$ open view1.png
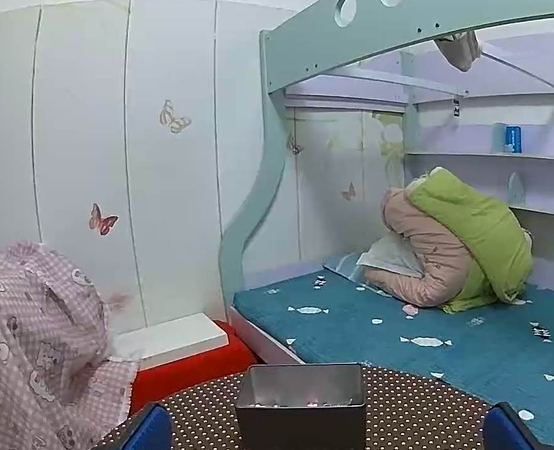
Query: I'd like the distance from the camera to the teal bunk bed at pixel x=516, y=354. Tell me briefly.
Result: About 0.99 meters.
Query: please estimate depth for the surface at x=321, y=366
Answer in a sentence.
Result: The depth is 0.46 meters.
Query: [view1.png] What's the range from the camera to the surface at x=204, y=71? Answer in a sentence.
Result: The camera is 1.62 meters from the surface at x=204, y=71.
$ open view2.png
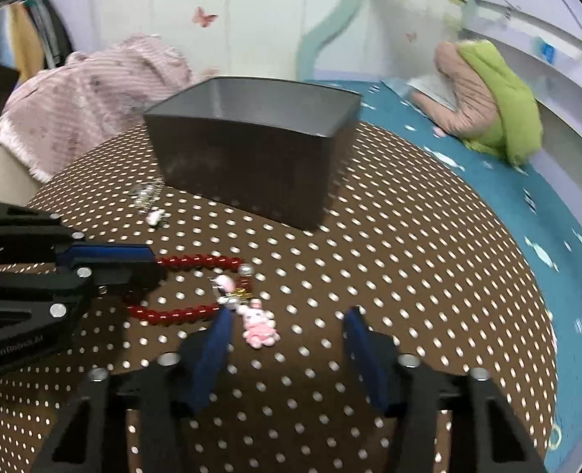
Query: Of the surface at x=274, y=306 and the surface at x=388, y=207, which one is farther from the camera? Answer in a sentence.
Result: The surface at x=388, y=207 lies farther out.
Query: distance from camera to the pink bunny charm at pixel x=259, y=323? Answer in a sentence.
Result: Its depth is about 0.12 meters.
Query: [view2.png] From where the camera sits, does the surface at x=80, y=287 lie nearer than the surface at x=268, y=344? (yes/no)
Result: yes
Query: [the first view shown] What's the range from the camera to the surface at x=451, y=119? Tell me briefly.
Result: Depth: 1.90 meters.
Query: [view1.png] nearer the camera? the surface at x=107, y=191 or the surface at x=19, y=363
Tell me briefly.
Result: The surface at x=19, y=363, by the look of it.
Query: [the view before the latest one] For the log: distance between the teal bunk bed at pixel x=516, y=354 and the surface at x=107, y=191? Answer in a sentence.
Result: I get 1.62 meters.
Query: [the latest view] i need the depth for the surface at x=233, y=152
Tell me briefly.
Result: About 0.14 meters.
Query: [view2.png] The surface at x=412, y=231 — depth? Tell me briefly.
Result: 0.17 meters or so.
